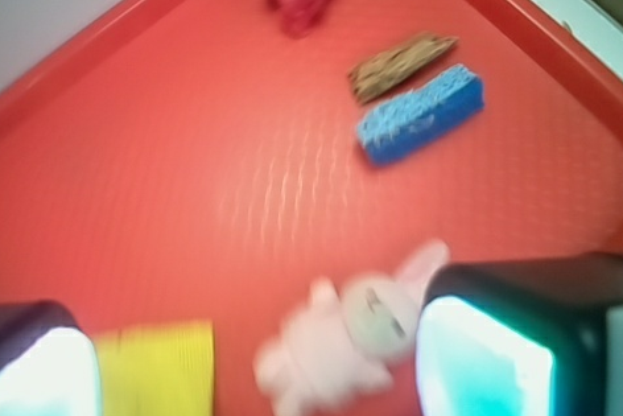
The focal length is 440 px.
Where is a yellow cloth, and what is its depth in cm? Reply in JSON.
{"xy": [156, 370], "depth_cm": 21.6}
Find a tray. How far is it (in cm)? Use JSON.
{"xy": [173, 172], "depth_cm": 25.2}
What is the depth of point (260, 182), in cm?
24.3
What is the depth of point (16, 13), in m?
0.261
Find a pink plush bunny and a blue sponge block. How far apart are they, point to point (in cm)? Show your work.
Pink plush bunny: pixel (334, 347), depth ~ 19.8 cm
Blue sponge block: pixel (413, 119), depth ~ 22.4 cm
Offset in the image plane ~ 11.6 cm
Depth offset = 22.4 - 19.8 = 2.6 cm
Distance = sqrt(offset in the image plane**2 + depth offset**2) = sqrt(11.6**2 + 2.6**2) = 11.9 cm
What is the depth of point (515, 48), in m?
0.243
